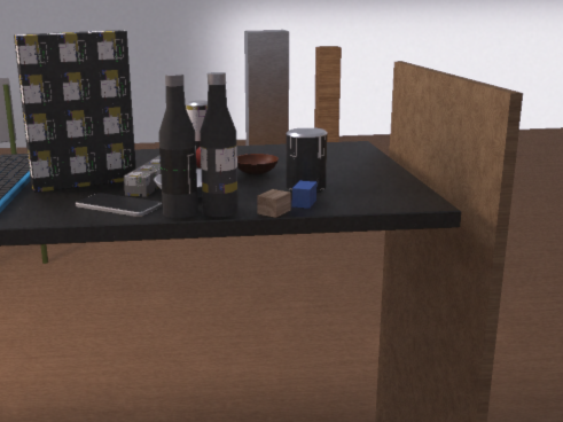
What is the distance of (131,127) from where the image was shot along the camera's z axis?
1251 mm

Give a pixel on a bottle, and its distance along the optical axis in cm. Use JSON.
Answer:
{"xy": [218, 151], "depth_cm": 103.0}

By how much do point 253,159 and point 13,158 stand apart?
541 mm

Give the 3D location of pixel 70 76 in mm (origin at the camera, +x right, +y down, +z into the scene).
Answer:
(-393, -252, 1171)

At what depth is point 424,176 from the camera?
1.42 m

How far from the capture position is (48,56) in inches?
45.02

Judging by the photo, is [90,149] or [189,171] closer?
[189,171]

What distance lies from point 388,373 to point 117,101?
1.02 metres

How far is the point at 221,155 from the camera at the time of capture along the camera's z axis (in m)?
1.03

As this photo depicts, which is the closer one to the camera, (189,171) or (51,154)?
(189,171)

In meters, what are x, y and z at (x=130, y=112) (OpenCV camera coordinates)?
(-0.296, -0.193, 1.242)

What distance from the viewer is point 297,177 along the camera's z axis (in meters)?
1.18

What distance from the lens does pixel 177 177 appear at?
1035mm

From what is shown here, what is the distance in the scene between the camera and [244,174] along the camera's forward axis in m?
1.32

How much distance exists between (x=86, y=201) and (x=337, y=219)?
1.440 feet

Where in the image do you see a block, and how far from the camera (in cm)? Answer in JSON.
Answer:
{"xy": [273, 203], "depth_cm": 105.5}

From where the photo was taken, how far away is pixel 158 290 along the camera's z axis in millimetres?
2743

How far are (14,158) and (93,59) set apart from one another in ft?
1.20
